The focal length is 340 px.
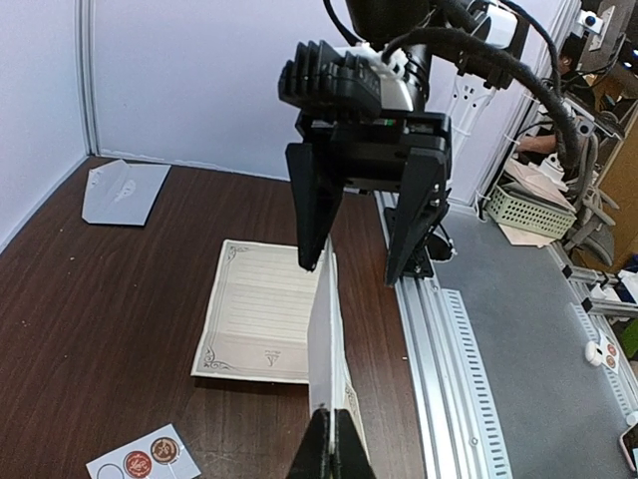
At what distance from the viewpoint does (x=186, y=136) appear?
2.299ft

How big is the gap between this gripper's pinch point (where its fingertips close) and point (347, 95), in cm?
12.1

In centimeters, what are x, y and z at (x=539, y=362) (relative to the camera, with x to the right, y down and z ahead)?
(37.1, 19.7, 48.7)

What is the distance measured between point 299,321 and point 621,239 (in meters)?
2.722

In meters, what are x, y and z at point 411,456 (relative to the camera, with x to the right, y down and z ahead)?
(0.100, 0.247, 0.343)

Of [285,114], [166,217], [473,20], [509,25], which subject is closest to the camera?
[473,20]

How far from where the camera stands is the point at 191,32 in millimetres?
552

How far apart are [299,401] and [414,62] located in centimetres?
36.6

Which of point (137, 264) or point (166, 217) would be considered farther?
point (166, 217)

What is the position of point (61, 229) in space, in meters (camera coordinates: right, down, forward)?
(-0.479, -0.038, 0.473)

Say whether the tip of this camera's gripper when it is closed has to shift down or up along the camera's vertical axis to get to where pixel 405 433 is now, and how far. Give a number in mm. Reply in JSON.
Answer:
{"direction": "down", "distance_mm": 173}

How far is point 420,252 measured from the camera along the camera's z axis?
24.57 inches

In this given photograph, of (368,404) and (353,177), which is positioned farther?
(368,404)

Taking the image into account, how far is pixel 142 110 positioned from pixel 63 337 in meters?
0.544

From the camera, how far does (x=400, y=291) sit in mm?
550

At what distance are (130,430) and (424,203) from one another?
0.372 m

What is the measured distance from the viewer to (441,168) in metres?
0.175

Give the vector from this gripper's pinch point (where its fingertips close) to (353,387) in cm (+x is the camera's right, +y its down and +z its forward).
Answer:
(3.1, 12.3, 31.2)

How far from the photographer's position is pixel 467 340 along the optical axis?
0.496 m

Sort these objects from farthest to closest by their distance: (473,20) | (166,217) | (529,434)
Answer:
(166,217) > (529,434) > (473,20)

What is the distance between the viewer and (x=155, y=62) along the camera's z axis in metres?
0.584

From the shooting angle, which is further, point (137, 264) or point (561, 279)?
point (561, 279)

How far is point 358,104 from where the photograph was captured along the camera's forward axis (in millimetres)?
139

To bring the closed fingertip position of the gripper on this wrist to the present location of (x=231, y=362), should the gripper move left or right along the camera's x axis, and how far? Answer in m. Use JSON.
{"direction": "left", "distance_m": 0.114}

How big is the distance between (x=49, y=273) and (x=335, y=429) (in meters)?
0.546

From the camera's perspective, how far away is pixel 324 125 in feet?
0.682

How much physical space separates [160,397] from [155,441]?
0.055 m
